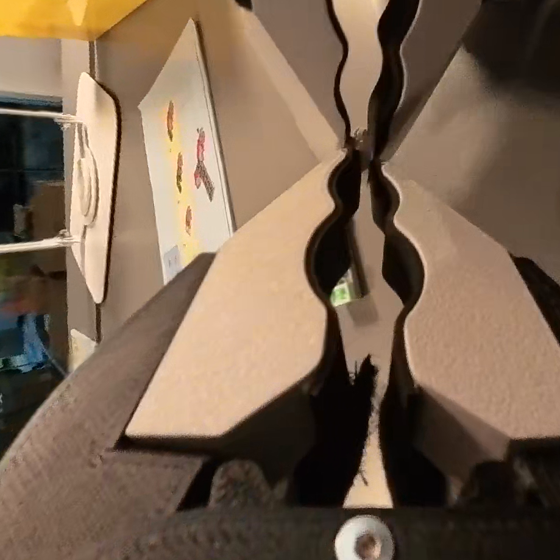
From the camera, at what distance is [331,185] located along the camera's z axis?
11.5 centimetres

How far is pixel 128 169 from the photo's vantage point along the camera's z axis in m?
0.473

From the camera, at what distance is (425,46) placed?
12.0 cm

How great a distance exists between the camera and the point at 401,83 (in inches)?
5.09

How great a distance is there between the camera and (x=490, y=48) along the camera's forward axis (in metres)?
0.139

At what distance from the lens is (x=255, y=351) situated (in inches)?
3.16

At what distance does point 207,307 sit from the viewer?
8.9 centimetres

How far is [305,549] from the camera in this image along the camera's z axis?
55 millimetres
